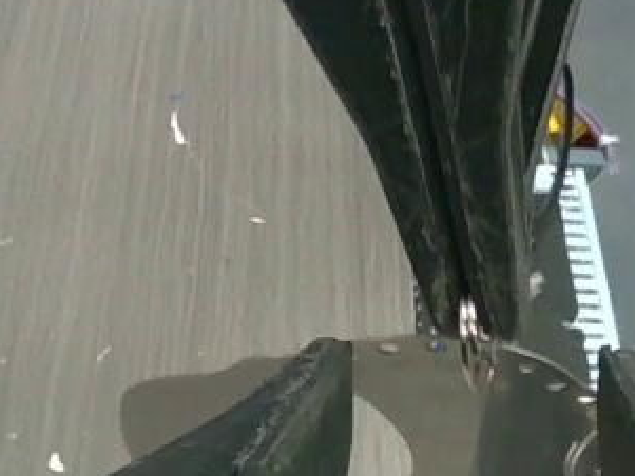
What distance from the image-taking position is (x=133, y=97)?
0.643 m

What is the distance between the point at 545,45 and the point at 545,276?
0.437 m

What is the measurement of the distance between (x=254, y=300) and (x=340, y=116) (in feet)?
0.527

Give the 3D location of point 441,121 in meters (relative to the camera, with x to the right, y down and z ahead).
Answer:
(0.018, -0.017, 0.131)

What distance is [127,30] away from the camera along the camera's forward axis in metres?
0.680

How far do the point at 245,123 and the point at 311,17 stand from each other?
0.516m

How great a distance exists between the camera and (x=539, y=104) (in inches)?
6.32

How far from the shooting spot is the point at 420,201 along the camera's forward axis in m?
0.140

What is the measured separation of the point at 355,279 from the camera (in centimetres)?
57.2

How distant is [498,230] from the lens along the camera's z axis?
13.9 cm

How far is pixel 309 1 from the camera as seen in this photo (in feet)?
0.407

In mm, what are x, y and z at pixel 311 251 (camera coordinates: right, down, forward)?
(-1, 9, 581)

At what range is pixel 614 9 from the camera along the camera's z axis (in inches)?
29.19

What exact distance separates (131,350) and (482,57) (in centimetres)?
43.9

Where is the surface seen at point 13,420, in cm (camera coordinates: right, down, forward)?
(-15.4, 9.5, 50.9)

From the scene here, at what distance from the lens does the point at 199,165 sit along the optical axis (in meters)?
0.614
